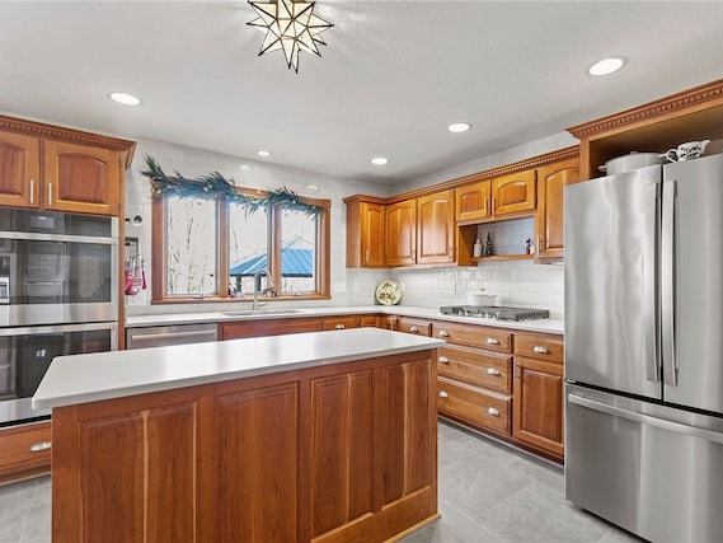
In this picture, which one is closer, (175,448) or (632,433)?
(175,448)

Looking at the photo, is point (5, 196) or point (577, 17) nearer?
point (577, 17)

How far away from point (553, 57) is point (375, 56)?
3.18 feet

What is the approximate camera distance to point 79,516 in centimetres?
118

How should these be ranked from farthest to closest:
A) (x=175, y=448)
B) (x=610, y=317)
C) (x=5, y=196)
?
(x=5, y=196)
(x=610, y=317)
(x=175, y=448)

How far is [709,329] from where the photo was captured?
160 cm

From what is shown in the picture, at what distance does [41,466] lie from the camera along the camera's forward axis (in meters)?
2.50

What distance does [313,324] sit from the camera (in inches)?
144

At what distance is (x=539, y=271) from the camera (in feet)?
10.9

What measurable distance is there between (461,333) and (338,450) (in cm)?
181

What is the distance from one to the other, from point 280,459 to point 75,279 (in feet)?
6.84

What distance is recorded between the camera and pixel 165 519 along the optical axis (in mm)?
1305

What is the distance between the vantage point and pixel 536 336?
2.62 metres

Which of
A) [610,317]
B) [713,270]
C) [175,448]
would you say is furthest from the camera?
[610,317]

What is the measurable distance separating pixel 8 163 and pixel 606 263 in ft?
11.9

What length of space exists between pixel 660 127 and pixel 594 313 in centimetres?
117

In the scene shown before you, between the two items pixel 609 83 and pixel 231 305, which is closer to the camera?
pixel 609 83

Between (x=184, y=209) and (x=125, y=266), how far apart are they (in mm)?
888

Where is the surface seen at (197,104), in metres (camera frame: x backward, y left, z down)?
(-2.67, 1.15, -1.17)

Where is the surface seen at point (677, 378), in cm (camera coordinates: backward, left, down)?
(-170, -150, 51)

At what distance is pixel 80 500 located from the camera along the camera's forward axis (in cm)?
119

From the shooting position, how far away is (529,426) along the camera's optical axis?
2662 mm

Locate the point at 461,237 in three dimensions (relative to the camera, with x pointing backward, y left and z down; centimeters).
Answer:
(-375, -103, -35)
